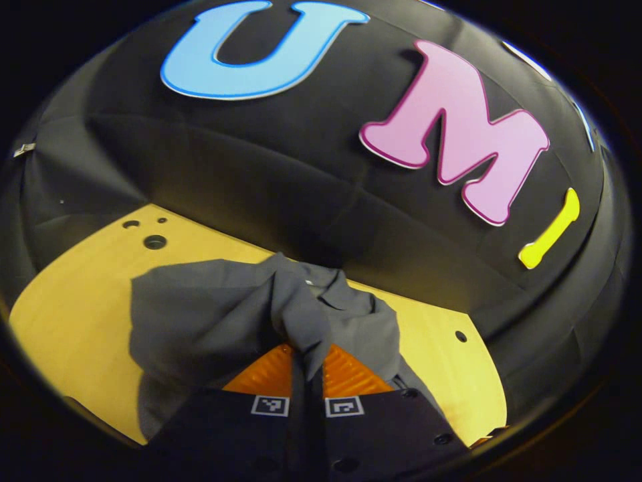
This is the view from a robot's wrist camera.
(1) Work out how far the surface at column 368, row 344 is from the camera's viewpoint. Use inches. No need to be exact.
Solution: 14in
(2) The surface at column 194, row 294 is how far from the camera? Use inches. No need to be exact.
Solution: 12in
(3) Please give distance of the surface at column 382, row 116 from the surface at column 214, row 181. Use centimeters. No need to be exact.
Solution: 32cm
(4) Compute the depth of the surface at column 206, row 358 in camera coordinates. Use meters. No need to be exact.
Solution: 0.20m
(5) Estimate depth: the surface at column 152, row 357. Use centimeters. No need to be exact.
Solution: 17cm
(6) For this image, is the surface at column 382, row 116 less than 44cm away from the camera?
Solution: yes
